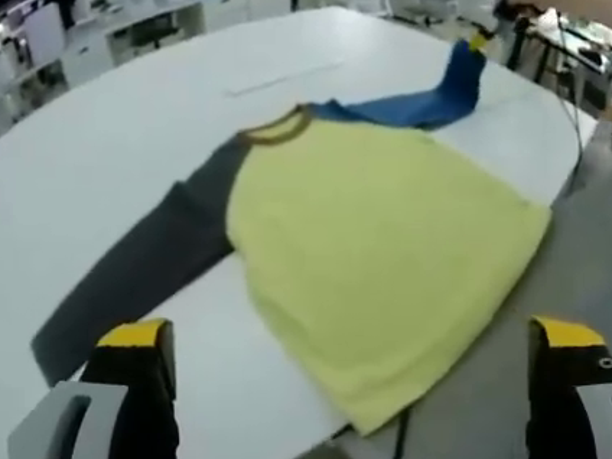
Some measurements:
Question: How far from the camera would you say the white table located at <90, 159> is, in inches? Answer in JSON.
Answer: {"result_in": 19.1}

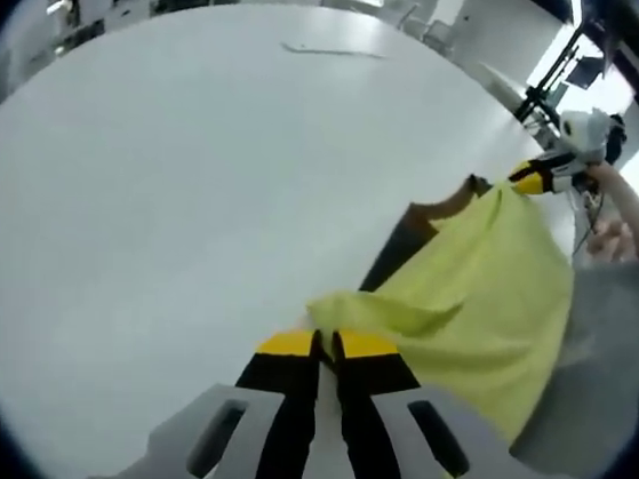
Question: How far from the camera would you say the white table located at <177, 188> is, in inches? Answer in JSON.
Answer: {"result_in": 6.1}

